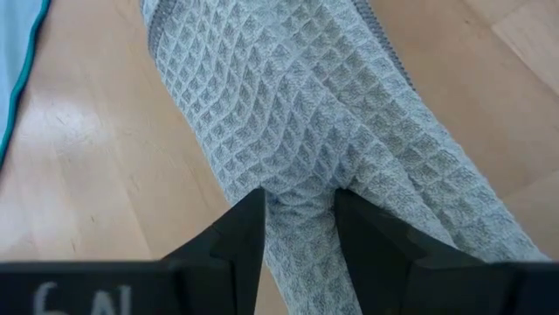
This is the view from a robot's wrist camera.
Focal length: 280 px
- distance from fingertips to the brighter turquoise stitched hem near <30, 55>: 241 millimetres
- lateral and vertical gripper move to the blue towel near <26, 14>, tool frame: left by 206 millimetres, then up by 84 millimetres
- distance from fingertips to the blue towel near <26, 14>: 266 millimetres
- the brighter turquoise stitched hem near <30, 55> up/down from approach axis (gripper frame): up by 54 millimetres
